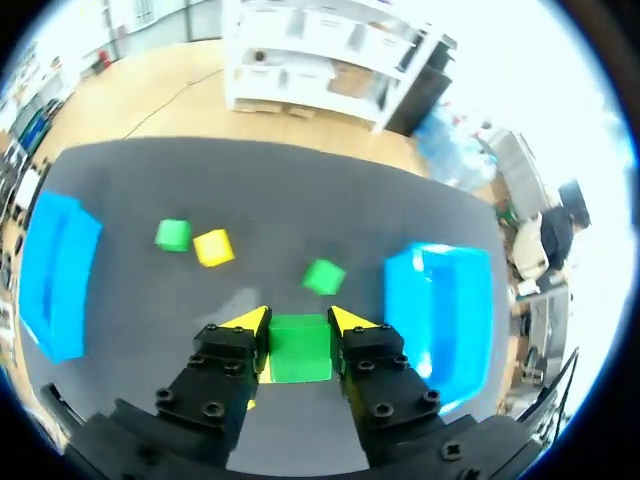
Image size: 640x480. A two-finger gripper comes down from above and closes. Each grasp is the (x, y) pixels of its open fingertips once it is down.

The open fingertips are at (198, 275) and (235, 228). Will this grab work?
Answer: Yes

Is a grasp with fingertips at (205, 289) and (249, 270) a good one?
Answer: No

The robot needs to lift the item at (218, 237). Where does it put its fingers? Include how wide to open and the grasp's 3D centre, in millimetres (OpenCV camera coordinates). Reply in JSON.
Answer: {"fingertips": [[195, 259], [238, 242]], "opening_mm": 58, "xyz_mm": [-107, 21, 232]}

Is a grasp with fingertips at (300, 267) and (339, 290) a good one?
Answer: Yes

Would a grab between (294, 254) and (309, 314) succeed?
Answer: No

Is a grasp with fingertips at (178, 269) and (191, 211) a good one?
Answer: Yes

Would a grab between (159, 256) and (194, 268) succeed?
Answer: No

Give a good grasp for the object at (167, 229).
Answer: [[171, 260], [182, 218]]

